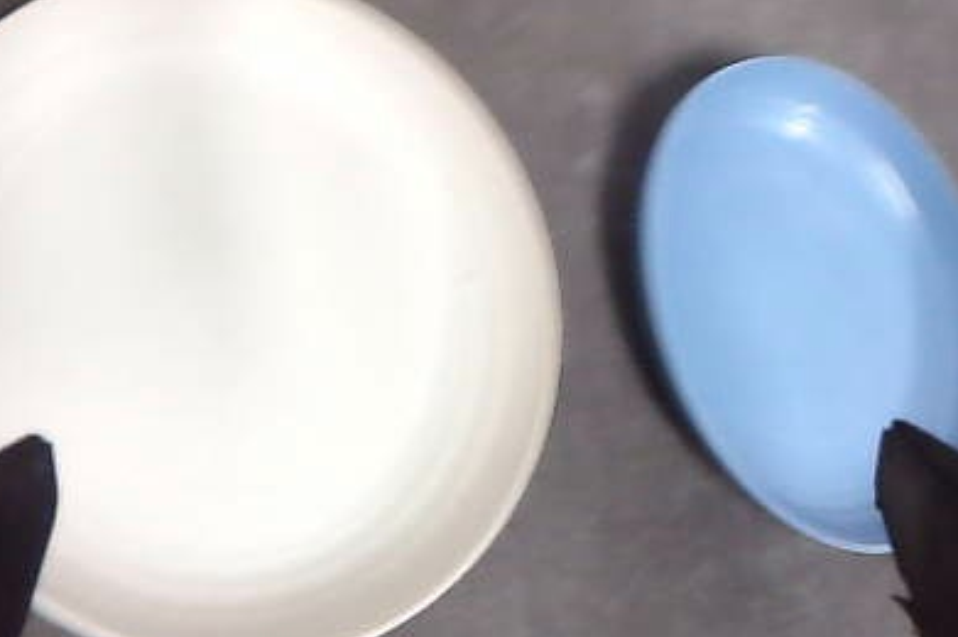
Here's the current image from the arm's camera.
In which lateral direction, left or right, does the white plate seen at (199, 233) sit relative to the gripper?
left
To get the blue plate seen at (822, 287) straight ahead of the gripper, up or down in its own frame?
down
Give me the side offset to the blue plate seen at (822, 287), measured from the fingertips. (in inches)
5.8 to the right
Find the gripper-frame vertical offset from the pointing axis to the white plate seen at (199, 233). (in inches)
2.4 down
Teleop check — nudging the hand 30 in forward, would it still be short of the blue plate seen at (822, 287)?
nope
